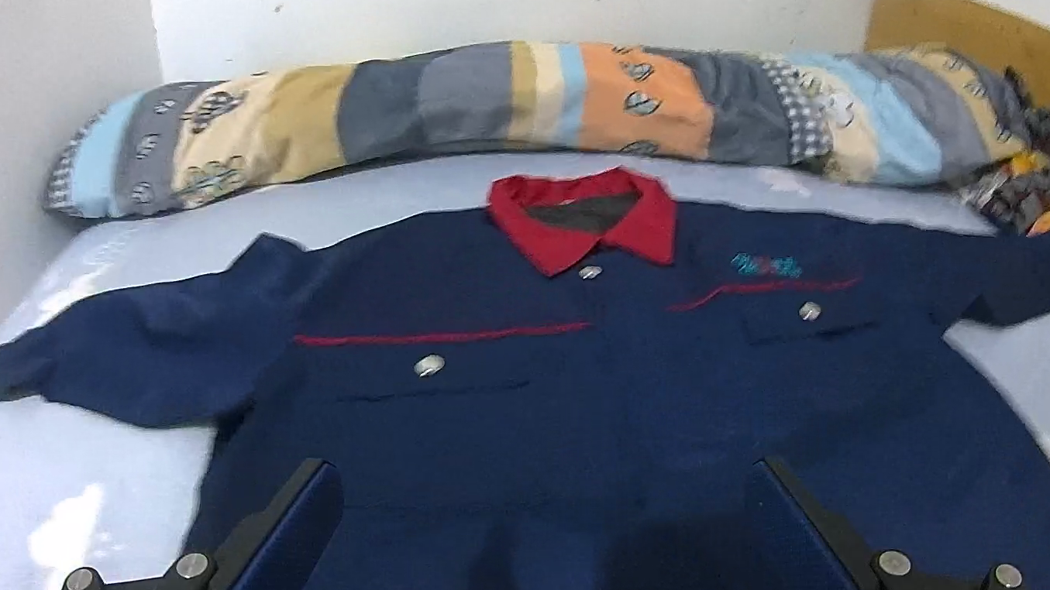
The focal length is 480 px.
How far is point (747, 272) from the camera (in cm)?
36.5
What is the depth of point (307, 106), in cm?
52.6
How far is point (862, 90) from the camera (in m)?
0.57
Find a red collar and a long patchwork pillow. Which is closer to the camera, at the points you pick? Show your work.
Red collar: pixel (645, 230), depth ≈ 40.6 cm
Long patchwork pillow: pixel (917, 114), depth ≈ 53.6 cm
Compare the depths: 40.6 < 53.6
Closer to the camera: red collar
